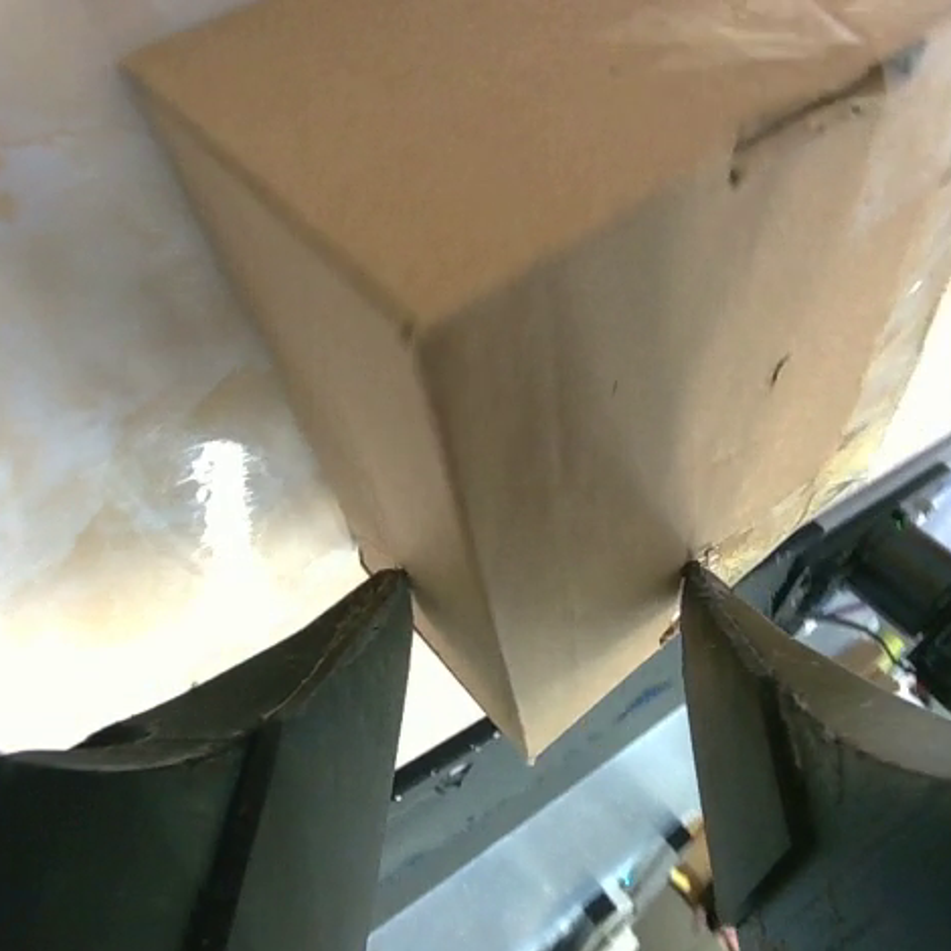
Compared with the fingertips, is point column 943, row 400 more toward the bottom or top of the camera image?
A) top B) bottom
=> A
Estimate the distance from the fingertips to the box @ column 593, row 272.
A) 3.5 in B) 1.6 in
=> A
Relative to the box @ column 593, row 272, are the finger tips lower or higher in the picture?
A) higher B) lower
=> B
